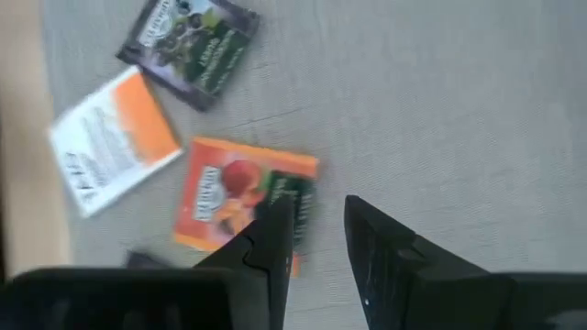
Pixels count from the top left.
(1) How far back from the lens is the point at 424,162?
Solution: 152 millimetres
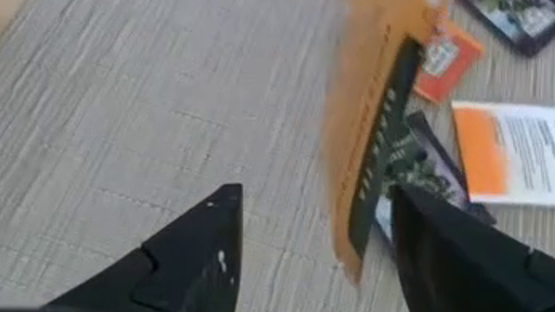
(2) How far back from the lens is the point at 267,236?
Solution: 267 millimetres
